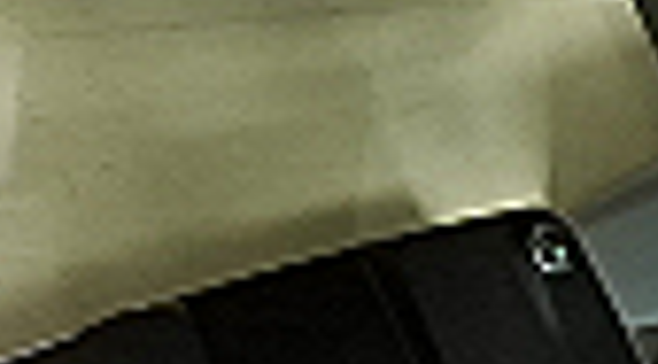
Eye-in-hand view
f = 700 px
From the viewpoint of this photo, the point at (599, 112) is one hundred twenty-seven centimetres away.
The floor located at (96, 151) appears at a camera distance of ninety centimetres.
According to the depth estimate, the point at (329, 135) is one hundred two centimetres from the camera.
